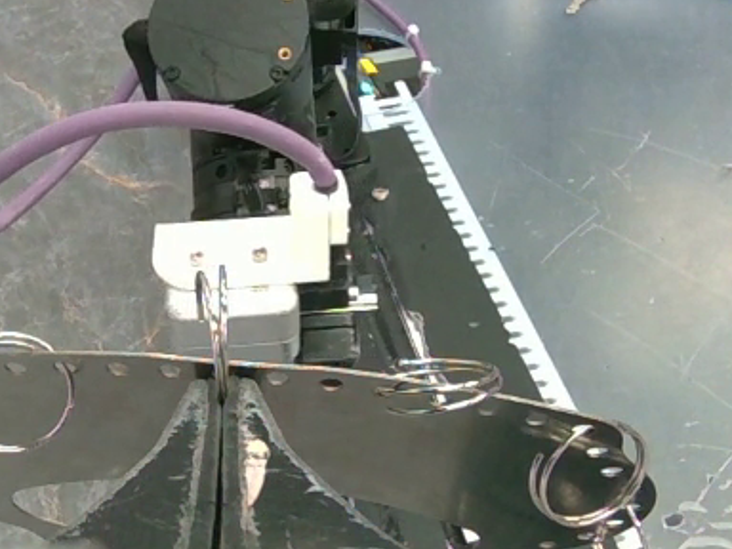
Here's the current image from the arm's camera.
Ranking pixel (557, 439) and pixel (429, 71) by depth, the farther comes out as pixel (429, 71).
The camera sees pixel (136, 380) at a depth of six inches.
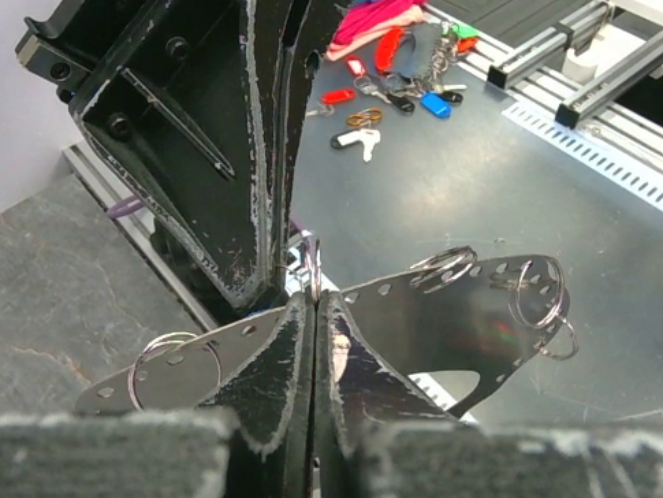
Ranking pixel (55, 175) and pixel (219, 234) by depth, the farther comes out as pixel (55, 175).
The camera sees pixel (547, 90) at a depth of thirty-one inches.
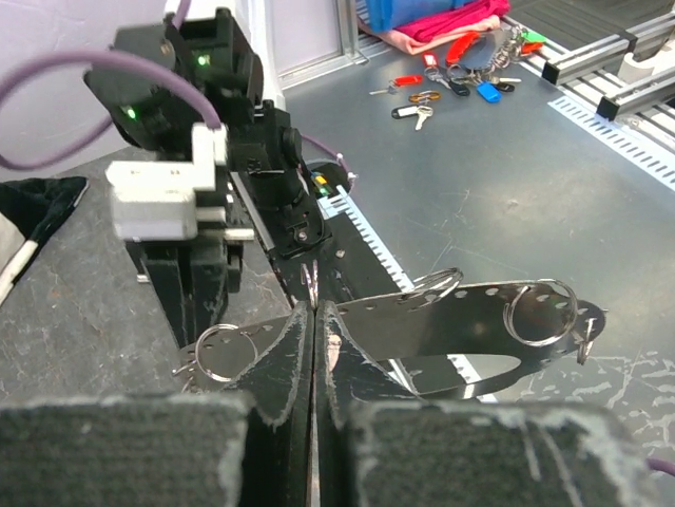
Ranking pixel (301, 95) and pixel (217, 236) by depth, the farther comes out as pixel (301, 95).
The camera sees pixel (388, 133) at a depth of twenty-seven inches.
